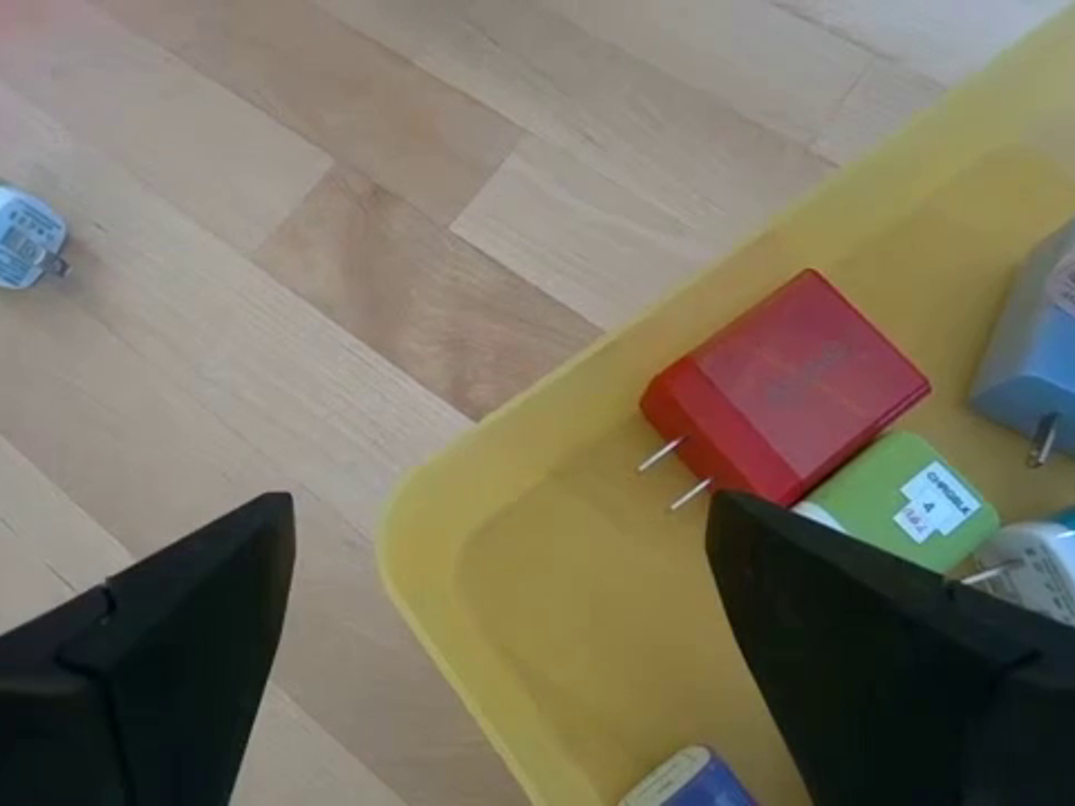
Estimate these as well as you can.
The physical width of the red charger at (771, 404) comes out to 2.3 in.
